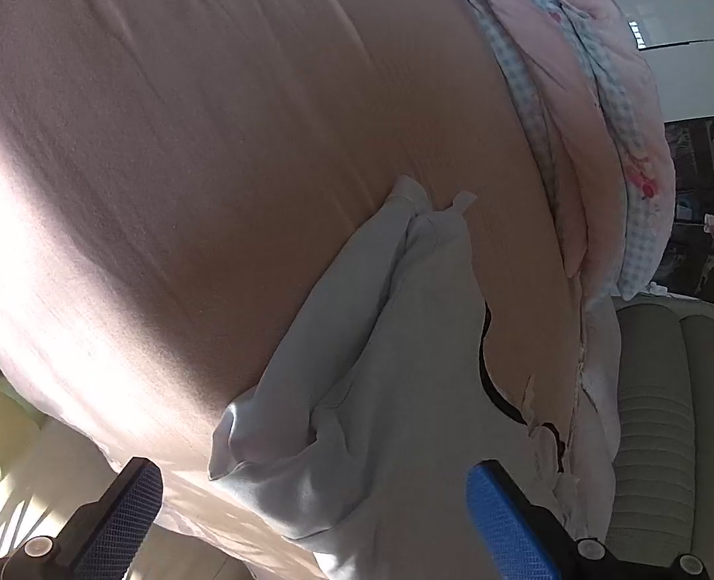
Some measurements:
> What is the depth value of the light grey garment near (385,398)?
about 19.6 cm
> Give me the range from the camera to the pink bed near (120,160).
about 13.0 cm
> I want to know how far pixel (374,219) is from the camera.
about 24.1 cm
> Depth of pixel (295,491) from the viewer?
about 13.9 cm
> Range to pixel (501,296)?
about 45.8 cm
